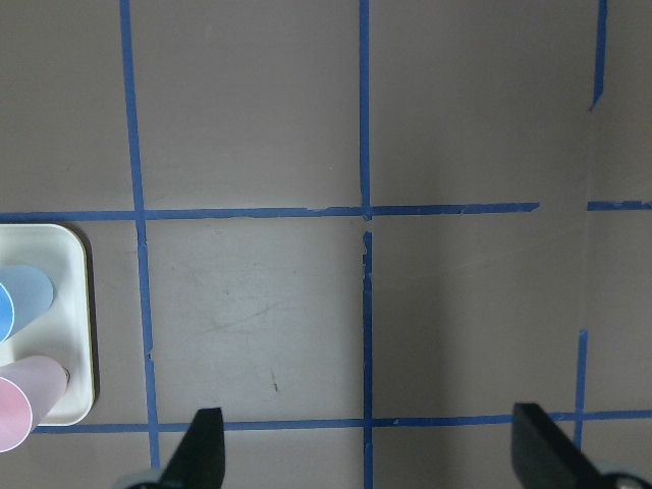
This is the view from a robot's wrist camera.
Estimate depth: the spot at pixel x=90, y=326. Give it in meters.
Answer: approximately 0.511 meters
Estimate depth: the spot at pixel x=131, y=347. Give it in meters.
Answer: approximately 0.518 meters
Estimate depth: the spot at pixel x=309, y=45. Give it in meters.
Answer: approximately 0.480 meters
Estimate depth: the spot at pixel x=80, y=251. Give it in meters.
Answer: approximately 0.496 meters
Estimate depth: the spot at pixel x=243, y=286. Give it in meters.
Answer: approximately 0.511 meters
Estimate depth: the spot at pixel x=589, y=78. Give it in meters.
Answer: approximately 0.490 meters
